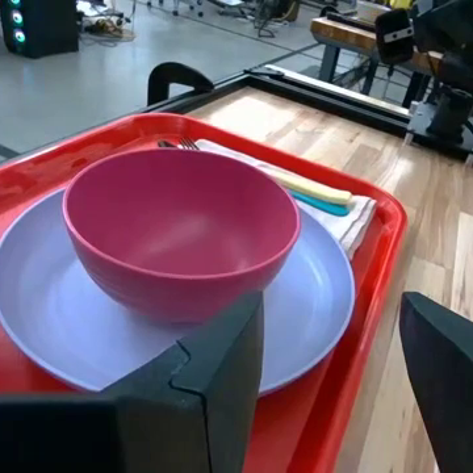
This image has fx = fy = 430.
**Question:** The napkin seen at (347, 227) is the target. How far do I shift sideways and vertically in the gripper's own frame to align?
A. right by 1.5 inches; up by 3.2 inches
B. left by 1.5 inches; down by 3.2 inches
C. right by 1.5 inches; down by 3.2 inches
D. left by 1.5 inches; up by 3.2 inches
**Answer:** C.

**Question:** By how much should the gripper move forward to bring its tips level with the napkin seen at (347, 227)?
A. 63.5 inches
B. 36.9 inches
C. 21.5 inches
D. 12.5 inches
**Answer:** D.

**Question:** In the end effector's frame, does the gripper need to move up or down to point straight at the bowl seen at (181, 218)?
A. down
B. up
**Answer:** A.

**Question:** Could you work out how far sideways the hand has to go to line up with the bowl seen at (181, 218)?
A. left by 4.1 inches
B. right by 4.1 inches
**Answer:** A.

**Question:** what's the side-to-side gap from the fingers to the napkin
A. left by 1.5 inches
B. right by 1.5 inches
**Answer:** B.

